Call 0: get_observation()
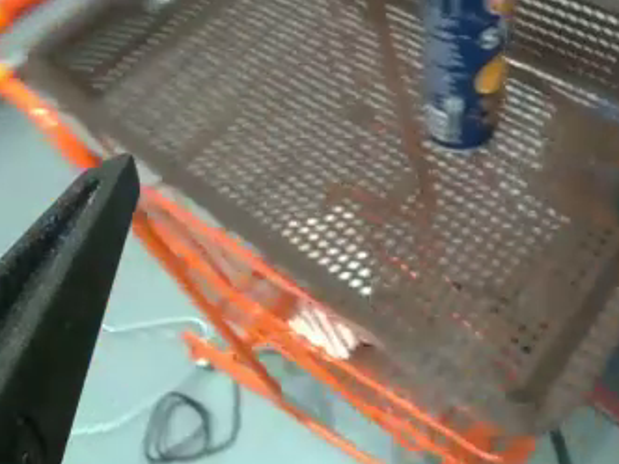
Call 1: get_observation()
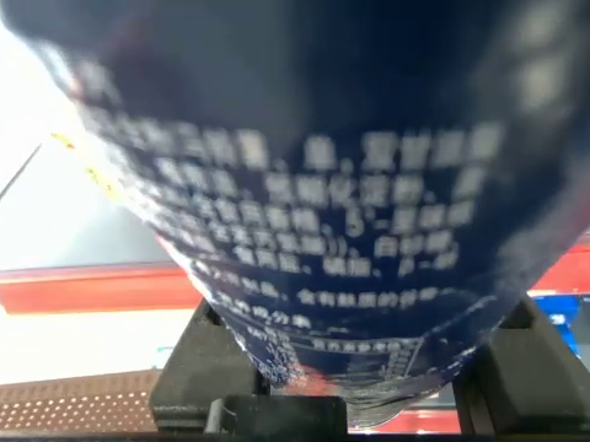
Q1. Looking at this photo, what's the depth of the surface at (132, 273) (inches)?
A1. Its depth is about 14.2 inches.

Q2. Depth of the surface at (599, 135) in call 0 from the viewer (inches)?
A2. 20.0 inches, roughly.

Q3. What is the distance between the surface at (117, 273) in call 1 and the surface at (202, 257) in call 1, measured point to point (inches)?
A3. roughly 13.7 inches

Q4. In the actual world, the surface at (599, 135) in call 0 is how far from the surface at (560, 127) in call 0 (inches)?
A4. They're about 1.3 inches apart.

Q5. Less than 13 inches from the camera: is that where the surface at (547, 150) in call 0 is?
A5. Nope

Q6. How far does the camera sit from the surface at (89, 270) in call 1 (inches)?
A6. The camera is 14.7 inches from the surface at (89, 270) in call 1.

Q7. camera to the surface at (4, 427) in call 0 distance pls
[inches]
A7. It's roughly 3.1 inches from the lens.

